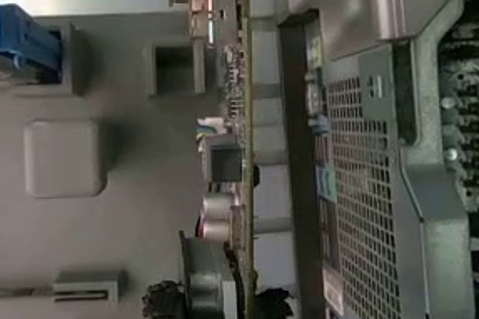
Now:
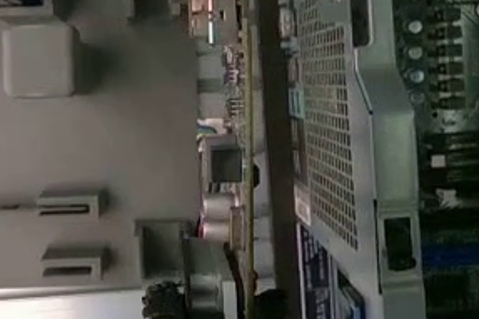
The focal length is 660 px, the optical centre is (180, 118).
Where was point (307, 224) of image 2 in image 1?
[339, 313]
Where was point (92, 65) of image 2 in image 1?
[111, 143]
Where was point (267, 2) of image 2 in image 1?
[293, 75]
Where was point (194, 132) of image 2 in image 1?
hidden
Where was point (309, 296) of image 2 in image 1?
out of view
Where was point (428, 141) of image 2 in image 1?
hidden
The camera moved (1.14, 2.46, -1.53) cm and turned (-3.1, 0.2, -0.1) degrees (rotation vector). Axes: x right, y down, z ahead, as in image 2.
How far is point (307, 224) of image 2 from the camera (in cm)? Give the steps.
Match in image 1: (339, 313)
Lens distortion: small
With the camera's turn undone = (339, 313) rotated by (3.1, -0.2, 0.1) degrees = (334, 275)
Shift in y = 275 - 224 = 51 px
Pixels from centre = 275 - 118 = 157 px
Depth = (focal length × move down - pixels from centre × move ahead) / shift = (660 × 2.46 - 157 × (-1.53)) / 51 = (1623.6 - (-240.21)) / 51 = 1863.81 / 51 = 36.5 cm
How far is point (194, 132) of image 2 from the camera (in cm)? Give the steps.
Match in image 1: hidden, so can't triangulate
Depth ≈ 40.1 cm
